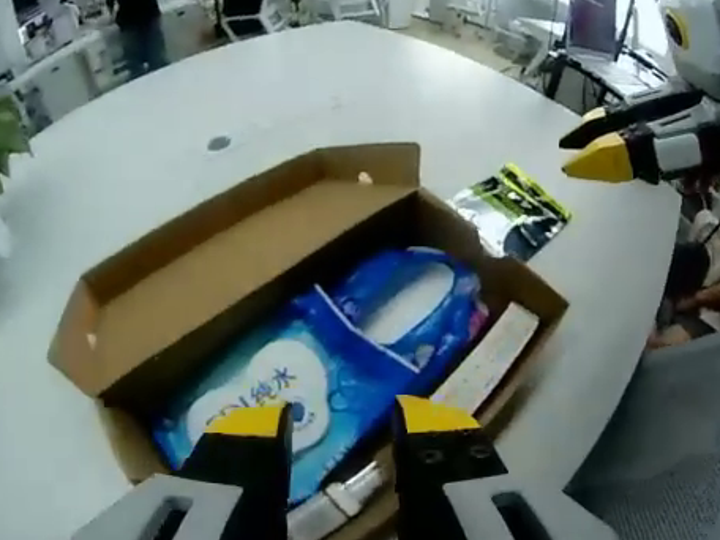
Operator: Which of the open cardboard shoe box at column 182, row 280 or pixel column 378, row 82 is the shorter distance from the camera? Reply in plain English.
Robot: The open cardboard shoe box at column 182, row 280 is closer to the camera.
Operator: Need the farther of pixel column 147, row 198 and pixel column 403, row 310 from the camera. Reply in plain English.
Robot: It's pixel column 147, row 198.
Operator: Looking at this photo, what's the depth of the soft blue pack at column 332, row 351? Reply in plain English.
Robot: Somewhere near 0.223 m.
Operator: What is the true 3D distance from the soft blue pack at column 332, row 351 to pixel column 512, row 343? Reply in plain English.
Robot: About 0.126 m apart.
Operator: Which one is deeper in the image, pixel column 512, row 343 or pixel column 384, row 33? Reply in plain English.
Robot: Pixel column 384, row 33 lies farther out.
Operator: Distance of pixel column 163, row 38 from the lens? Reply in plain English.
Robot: Maybe 1.910 m.
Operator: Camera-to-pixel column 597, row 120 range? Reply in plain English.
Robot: Around 0.182 m.
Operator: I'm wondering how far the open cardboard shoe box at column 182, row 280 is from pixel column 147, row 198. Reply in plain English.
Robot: Around 0.219 m.
